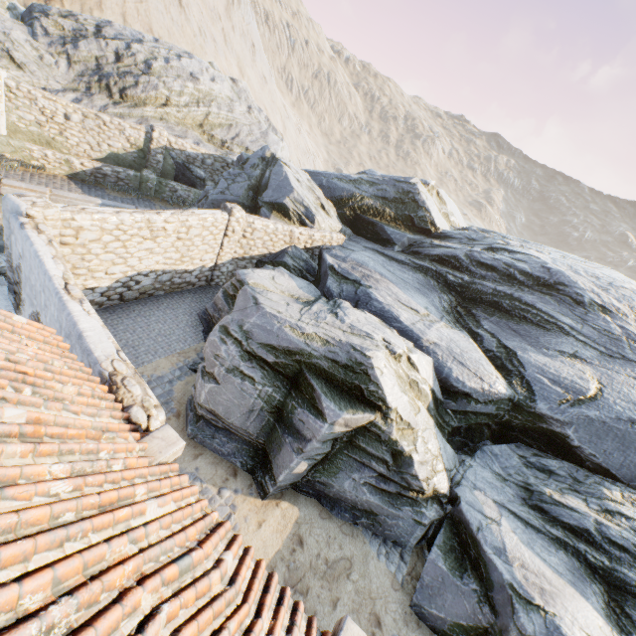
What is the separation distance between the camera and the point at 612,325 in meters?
11.6

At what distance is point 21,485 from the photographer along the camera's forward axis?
2008 millimetres

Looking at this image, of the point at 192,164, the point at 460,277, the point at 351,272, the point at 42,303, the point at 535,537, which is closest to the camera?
the point at 42,303

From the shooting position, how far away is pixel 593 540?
22.8 feet

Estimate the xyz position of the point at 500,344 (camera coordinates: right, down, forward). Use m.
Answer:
(6.25, 0.90, 10.91)

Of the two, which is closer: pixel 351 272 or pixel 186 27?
pixel 351 272

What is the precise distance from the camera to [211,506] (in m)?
6.50

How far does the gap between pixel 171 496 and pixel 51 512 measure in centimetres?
133

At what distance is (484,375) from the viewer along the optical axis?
916 cm

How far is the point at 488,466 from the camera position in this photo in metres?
8.82

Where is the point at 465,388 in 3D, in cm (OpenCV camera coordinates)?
(406, 193, 874)

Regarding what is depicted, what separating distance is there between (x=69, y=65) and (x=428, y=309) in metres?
24.2

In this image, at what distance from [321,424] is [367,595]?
3.57 m

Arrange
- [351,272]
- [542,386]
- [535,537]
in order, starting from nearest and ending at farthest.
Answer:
[535,537], [542,386], [351,272]

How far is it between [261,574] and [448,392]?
7290 millimetres

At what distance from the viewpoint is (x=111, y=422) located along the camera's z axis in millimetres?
3652

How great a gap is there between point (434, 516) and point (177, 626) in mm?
7001

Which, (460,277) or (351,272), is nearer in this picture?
(351,272)

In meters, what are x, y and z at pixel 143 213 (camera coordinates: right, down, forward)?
(-4.86, -2.92, 8.86)

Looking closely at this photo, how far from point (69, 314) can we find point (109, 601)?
4.61 m

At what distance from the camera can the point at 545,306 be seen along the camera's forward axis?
1224 cm

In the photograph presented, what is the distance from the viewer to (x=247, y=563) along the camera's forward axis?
322 centimetres

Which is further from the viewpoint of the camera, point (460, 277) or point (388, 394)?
point (460, 277)
